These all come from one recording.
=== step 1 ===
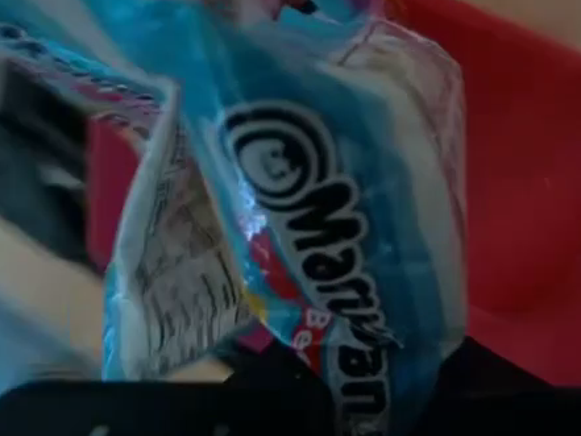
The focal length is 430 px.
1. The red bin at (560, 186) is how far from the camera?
0.152 m.
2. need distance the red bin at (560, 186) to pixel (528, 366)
approx 0.098 m
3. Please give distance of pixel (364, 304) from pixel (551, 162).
Close to 0.126 m.
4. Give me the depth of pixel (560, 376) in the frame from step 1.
Close to 0.194 m.
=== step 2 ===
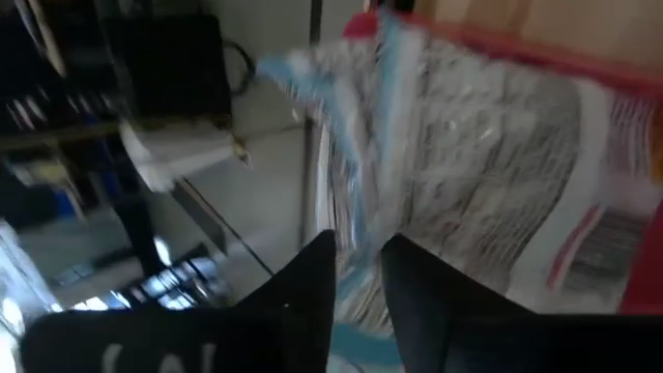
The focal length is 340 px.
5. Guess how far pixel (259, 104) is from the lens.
Pixel (259, 104) sits about 1.780 m away.
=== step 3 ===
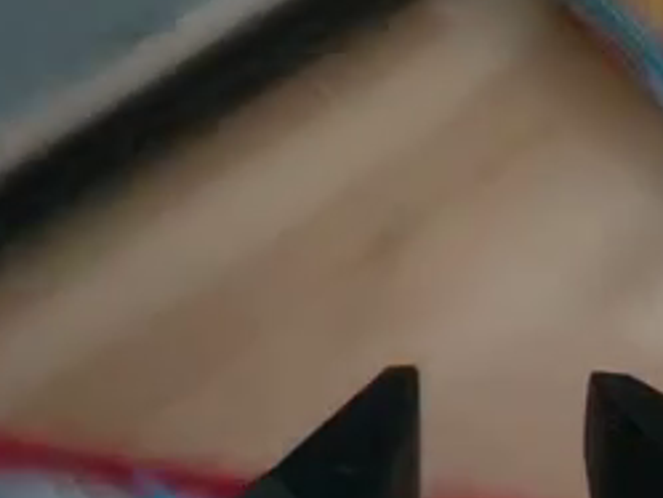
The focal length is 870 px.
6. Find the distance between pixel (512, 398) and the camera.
Pixel (512, 398) sits about 0.259 m away.
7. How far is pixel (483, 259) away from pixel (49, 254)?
0.135 m or so.
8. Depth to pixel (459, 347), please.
Estimated at 0.266 m.
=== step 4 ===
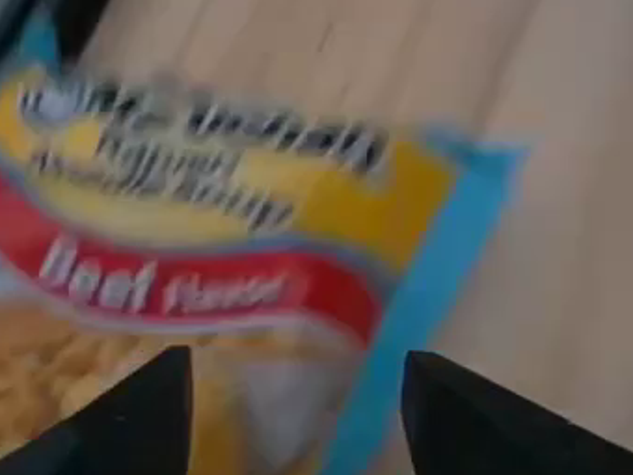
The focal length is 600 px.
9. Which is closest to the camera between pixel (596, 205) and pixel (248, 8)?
Pixel (596, 205) is closest.
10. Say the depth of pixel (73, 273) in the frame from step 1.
The camera is 0.264 m from pixel (73, 273) in the frame from step 1.
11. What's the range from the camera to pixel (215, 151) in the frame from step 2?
Somewhere near 2.054 m.
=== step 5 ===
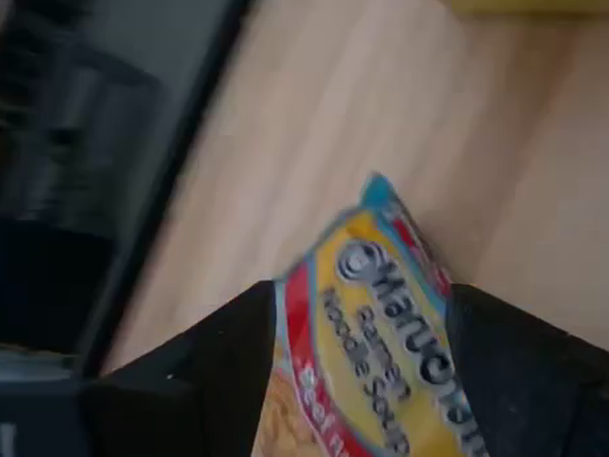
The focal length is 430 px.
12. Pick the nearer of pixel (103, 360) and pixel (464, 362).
Pixel (464, 362) is the nearer one.
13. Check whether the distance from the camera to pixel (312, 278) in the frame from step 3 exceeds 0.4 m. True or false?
false
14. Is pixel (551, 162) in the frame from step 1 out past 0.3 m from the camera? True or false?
false
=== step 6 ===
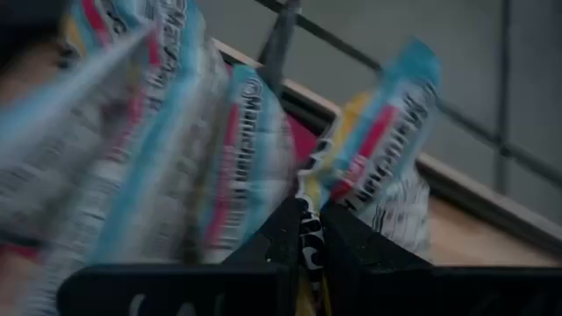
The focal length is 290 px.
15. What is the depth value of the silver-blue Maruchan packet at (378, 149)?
The depth is 0.098 m.
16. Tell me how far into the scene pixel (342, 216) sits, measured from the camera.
I'd estimate 0.085 m.
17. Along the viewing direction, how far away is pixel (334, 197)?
It's 0.096 m away.
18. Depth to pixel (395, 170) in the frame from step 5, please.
Approximately 0.228 m.
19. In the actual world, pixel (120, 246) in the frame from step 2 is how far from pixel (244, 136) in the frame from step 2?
Approximately 2.616 m.
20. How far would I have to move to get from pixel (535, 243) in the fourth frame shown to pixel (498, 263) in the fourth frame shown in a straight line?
Just about 0.011 m.
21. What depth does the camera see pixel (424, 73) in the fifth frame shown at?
Approximately 0.234 m.
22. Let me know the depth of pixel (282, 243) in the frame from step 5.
Around 0.271 m.
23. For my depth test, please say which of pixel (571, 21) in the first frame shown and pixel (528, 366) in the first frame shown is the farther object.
I'd go with pixel (528, 366) in the first frame shown.
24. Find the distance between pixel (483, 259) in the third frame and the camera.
Roughly 0.275 m.
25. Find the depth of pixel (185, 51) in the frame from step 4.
It's roughly 0.195 m from the lens.
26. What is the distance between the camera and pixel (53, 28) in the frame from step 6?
I'd say 0.177 m.
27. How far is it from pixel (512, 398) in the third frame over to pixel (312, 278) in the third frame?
I get 0.072 m.
